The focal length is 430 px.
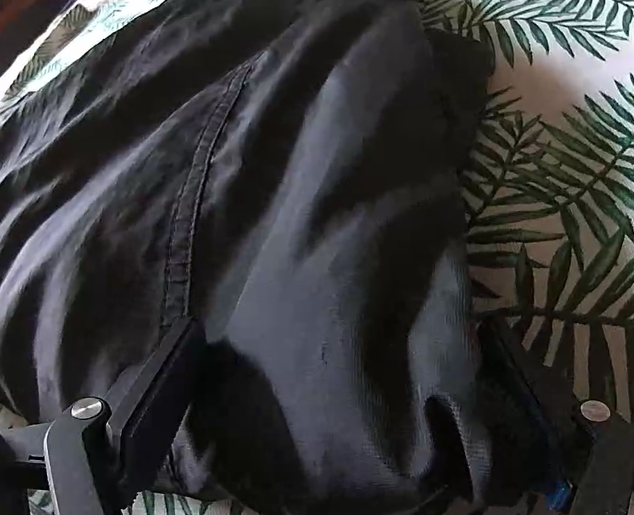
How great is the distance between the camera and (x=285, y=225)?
0.417 ft

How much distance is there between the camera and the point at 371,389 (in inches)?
3.72

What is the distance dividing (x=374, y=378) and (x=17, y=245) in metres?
0.17

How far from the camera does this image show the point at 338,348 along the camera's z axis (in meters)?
0.10

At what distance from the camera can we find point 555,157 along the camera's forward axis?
147mm

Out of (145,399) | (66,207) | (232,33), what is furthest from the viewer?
(232,33)

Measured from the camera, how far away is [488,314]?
4.79 inches

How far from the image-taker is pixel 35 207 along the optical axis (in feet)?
0.58

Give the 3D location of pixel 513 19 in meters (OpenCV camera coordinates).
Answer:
(0.120, -0.144, 0.211)

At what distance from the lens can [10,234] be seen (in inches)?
6.68

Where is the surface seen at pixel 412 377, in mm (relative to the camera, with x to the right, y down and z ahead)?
(22, 28, 95)

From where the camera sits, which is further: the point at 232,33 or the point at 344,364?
the point at 232,33

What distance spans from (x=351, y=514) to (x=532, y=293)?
83 millimetres

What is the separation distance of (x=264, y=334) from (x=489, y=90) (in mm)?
160

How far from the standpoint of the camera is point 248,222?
0.462ft

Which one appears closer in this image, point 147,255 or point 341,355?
point 341,355

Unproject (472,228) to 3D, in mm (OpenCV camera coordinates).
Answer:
(55, -9, 143)

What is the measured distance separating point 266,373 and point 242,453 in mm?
23

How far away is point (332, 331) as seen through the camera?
10.3 centimetres

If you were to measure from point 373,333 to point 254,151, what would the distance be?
3.25 inches

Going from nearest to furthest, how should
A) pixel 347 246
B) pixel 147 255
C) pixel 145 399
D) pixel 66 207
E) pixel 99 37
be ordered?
pixel 145 399
pixel 347 246
pixel 147 255
pixel 66 207
pixel 99 37

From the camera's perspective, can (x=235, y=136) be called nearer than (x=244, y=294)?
No

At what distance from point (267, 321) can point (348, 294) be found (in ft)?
0.08
